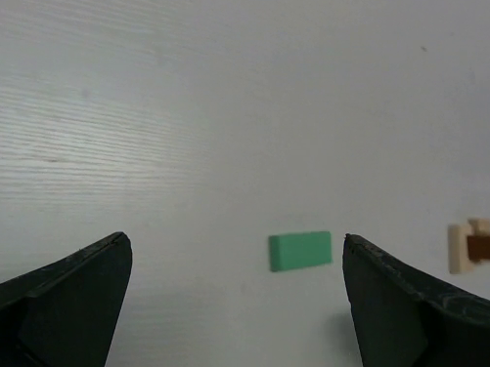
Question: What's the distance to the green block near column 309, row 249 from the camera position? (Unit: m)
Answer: Depth: 0.346 metres.

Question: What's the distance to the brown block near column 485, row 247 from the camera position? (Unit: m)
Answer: Depth: 0.465 metres.

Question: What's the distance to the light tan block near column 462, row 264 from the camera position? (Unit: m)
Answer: Depth: 0.469 metres.

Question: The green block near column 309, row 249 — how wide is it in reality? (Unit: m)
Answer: roughly 0.030 metres

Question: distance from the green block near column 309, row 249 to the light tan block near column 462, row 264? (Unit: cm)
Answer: That's roughly 24.4 centimetres.

